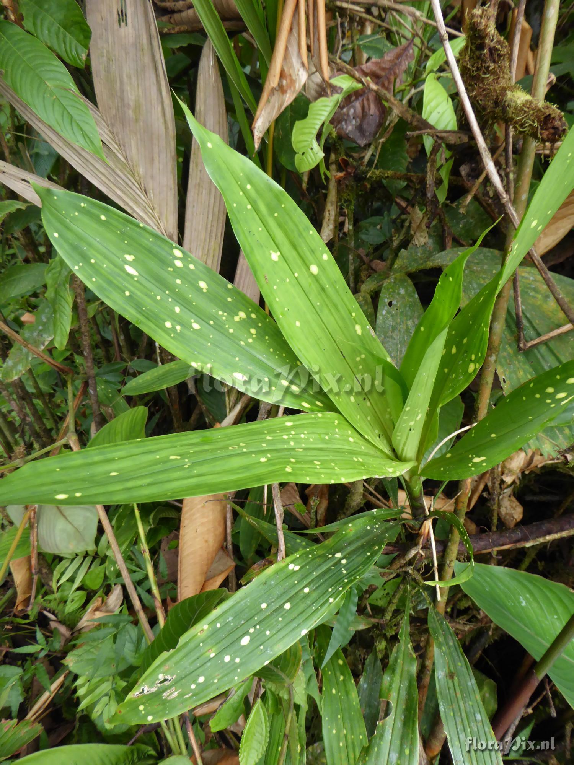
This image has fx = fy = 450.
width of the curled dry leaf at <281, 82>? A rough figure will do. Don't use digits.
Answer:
three centimetres
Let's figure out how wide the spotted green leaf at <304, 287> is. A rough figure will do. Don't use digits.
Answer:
seven centimetres
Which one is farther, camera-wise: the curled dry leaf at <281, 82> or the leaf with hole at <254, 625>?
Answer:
the curled dry leaf
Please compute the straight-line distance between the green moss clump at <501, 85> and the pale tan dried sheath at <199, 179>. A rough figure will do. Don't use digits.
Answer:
thirty-three centimetres
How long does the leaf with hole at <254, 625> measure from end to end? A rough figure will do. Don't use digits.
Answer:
twenty-seven centimetres
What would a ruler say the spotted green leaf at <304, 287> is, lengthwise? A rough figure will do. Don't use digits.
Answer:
thirty-six centimetres
